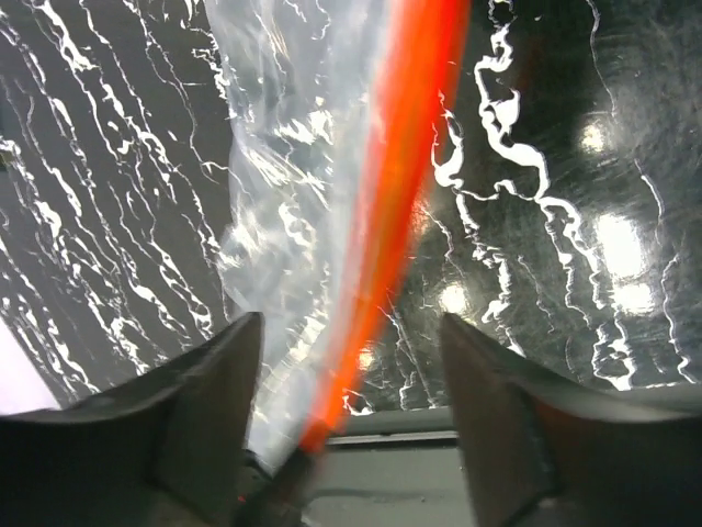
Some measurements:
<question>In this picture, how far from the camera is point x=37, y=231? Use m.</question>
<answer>About 0.489m.</answer>
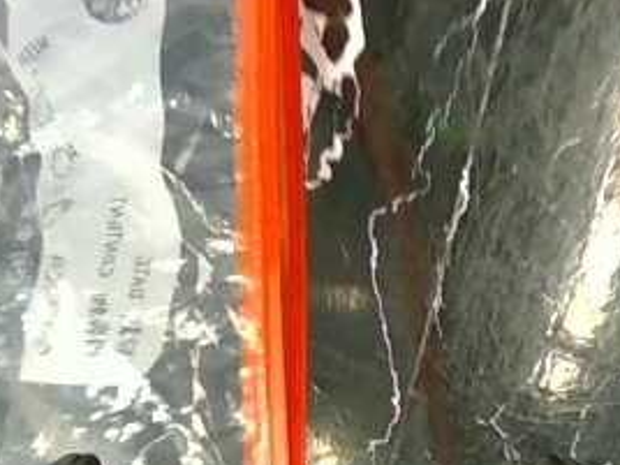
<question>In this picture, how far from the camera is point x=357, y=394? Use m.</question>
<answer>About 0.262m.</answer>
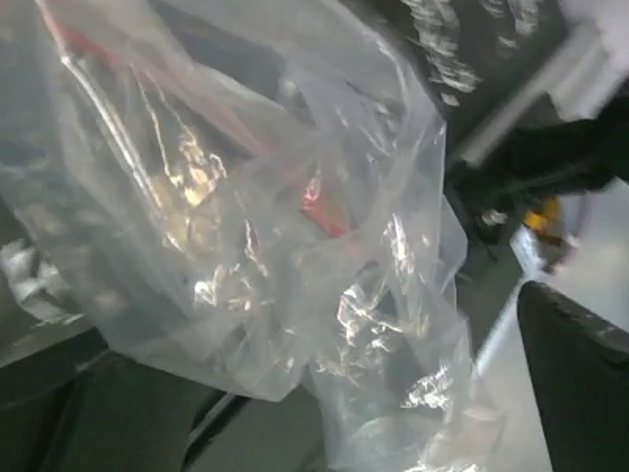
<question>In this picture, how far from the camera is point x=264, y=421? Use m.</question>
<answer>About 0.321m.</answer>
